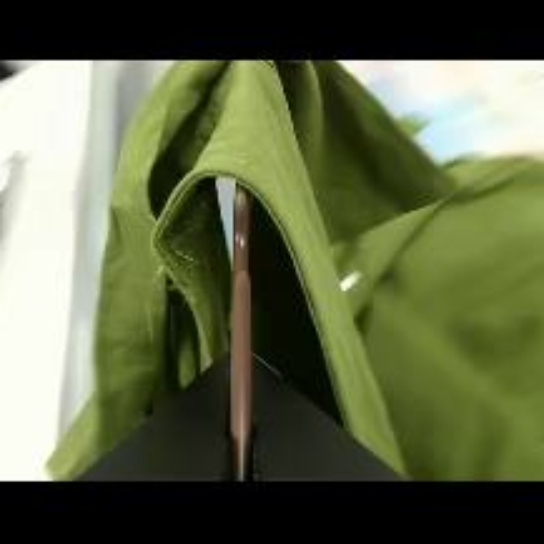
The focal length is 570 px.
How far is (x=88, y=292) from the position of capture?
586mm

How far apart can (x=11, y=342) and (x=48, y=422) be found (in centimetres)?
12.6

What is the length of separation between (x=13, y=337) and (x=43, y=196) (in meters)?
0.25

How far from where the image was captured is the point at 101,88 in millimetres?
942

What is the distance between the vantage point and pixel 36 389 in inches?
20.04

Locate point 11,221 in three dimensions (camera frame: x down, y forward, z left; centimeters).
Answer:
(-6.5, 72.8, 33.7)

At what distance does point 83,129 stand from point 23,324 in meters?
0.39

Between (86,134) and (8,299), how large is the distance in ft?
1.08

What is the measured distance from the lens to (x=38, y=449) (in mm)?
458

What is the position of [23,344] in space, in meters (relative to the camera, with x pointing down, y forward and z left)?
(0.072, 0.556, 0.247)

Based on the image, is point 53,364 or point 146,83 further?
point 146,83

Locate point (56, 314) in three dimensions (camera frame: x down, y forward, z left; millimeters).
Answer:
(43, 575, 221)

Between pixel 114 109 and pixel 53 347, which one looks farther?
pixel 114 109

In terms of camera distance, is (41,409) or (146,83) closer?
(41,409)

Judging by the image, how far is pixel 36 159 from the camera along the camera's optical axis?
835 mm

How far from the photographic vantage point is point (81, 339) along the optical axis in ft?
1.77

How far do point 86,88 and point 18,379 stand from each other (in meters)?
0.60

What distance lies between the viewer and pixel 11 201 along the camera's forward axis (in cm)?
76.4

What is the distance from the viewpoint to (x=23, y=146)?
34.55 inches

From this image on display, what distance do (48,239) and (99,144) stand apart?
19.8cm

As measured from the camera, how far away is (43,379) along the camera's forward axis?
1.691 feet
